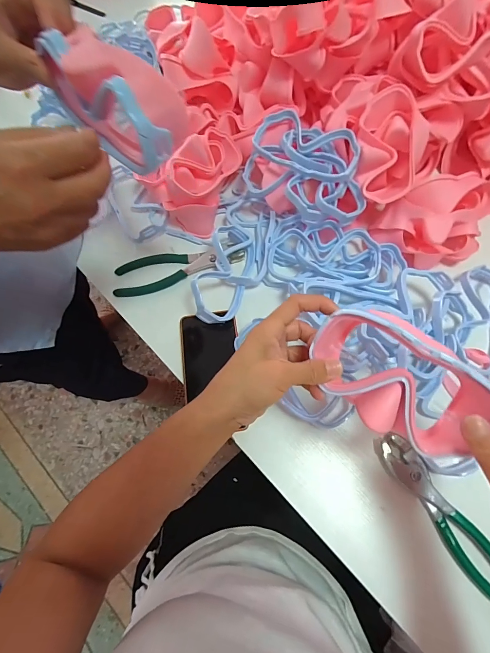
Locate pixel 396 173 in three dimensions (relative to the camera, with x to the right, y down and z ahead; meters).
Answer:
(0.227, -0.229, 0.489)

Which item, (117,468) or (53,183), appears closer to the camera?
(53,183)

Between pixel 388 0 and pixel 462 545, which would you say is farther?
pixel 388 0

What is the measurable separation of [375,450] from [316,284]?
21.8 centimetres

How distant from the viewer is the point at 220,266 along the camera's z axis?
1.559 feet

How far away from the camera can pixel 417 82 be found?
0.471m

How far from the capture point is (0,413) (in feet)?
4.360

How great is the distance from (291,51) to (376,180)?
21.2 centimetres

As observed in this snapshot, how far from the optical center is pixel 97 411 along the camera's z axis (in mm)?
1240

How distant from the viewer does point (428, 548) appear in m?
0.357

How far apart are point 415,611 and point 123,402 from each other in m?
1.097

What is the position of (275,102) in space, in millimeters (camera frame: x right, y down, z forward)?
(47, -344, 502)

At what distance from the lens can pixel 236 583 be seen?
33.8cm

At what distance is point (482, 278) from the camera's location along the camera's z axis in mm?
461

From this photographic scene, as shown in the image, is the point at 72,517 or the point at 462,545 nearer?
the point at 72,517

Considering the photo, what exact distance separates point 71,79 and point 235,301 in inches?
11.41

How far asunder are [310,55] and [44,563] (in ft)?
2.131

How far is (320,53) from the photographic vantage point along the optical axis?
45.0cm

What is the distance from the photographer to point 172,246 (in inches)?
20.45

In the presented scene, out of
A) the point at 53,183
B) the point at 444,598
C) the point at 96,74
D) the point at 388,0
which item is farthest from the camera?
the point at 388,0

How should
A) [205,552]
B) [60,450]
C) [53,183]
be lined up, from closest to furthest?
[53,183], [205,552], [60,450]

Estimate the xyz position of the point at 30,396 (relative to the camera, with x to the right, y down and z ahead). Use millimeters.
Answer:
(-832, 271, 1268)

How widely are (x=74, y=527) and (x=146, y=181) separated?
0.447 m
